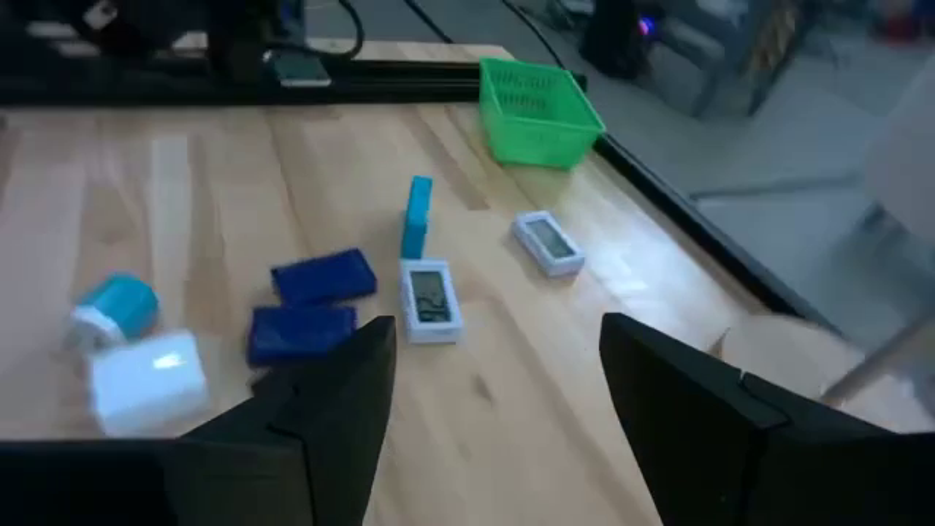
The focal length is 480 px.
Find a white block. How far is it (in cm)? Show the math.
Location: (148, 374)
Edge pixels: (136, 343), (159, 426)
Apparent size = √((159 - 136)² + (426 - 343)²) = 86 px
Actual size ≈ 4.3 cm
Distance from the camera = focal length × actual size / apparent size = 480 × 4.3 / 86 = 24.0 cm
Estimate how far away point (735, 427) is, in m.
0.062
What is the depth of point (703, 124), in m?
2.965
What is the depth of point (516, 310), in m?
0.345
